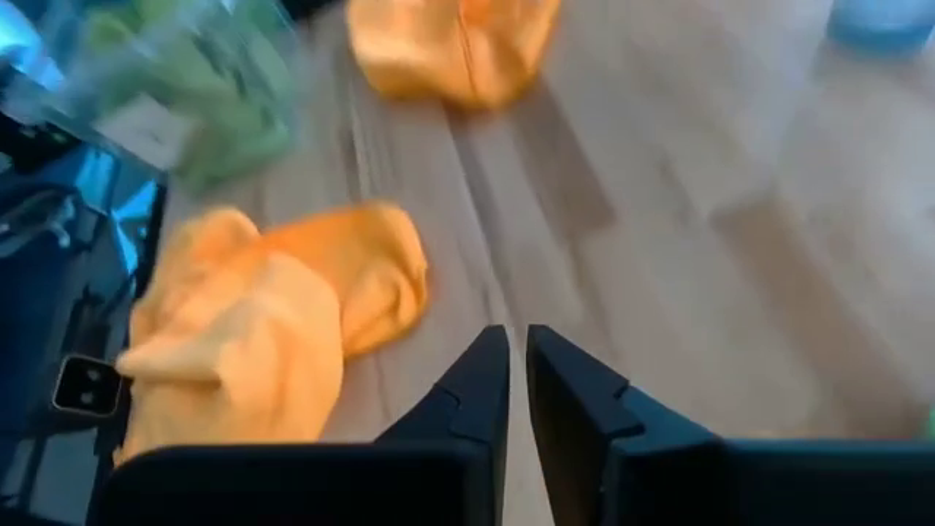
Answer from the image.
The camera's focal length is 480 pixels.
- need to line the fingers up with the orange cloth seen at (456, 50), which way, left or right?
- Left
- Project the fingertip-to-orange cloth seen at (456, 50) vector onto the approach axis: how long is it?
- Approx. 33.4 cm
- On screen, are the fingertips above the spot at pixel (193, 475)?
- Yes
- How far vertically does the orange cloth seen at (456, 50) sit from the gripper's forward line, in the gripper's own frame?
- 8.4 cm up
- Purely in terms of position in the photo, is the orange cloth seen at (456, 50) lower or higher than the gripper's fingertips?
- Higher
